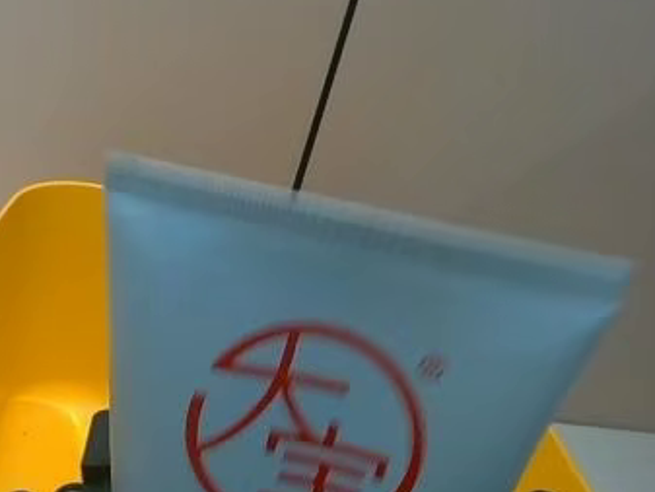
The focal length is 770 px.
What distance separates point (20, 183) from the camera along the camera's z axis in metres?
0.350

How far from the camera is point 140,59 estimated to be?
1.108 feet

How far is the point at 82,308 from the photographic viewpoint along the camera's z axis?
1.150 ft

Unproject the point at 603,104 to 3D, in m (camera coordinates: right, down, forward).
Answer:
(0.136, -0.070, 0.404)

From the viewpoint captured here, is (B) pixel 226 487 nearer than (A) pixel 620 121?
Yes

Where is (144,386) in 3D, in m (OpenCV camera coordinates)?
(-0.029, 0.022, 0.117)

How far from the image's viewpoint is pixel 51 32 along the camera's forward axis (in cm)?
32.3

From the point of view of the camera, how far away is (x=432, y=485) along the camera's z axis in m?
0.118

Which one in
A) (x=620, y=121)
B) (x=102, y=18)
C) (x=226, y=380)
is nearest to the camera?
(x=226, y=380)

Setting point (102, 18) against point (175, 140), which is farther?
point (175, 140)

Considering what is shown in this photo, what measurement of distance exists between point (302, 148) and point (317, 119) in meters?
0.016

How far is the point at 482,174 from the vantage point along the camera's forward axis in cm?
40.8

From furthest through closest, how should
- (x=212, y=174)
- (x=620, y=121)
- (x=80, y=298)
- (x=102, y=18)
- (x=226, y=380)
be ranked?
(x=620, y=121), (x=212, y=174), (x=80, y=298), (x=102, y=18), (x=226, y=380)

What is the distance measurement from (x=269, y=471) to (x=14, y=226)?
0.226 metres

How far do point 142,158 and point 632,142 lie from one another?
251 mm

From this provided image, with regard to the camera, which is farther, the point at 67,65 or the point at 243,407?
the point at 67,65

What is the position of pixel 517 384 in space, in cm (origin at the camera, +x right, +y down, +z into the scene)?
(2.7, 2.0, 11.3)

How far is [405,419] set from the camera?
111 millimetres

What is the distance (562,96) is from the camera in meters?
0.397

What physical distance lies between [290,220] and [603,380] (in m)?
0.446

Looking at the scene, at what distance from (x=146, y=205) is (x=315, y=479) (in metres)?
0.049

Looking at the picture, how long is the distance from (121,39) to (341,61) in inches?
3.96

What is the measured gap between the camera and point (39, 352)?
35.3cm
